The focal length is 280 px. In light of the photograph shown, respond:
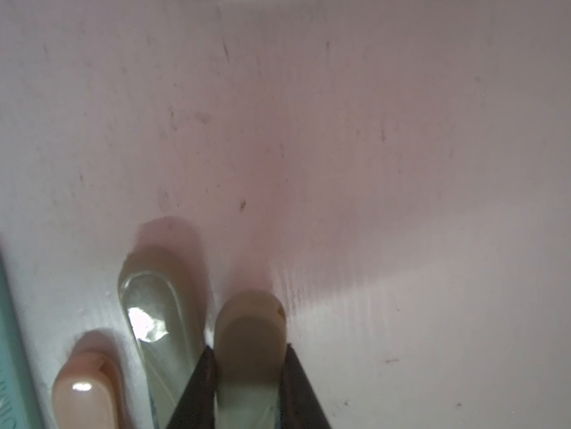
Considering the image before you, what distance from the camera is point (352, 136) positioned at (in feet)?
0.32

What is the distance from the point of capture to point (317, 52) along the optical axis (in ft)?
0.29

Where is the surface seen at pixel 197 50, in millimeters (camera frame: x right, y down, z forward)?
(-27, -47, 81)

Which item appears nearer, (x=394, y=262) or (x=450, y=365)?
(x=394, y=262)

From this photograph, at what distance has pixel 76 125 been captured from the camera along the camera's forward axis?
0.258ft

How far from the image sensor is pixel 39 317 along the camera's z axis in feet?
0.30

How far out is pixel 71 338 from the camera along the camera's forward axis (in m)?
0.10

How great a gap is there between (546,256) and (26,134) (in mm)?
199

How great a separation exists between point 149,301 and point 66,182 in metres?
0.05

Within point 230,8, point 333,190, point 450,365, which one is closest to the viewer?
point 230,8

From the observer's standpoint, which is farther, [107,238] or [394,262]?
[394,262]

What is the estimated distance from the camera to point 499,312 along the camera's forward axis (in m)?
0.14

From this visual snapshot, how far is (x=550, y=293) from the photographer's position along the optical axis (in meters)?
0.14

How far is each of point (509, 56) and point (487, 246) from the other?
6.5cm

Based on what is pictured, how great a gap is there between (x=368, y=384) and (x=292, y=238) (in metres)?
0.08

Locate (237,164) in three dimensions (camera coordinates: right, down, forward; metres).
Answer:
(-0.017, -0.016, 0.093)

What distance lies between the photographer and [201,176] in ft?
0.30
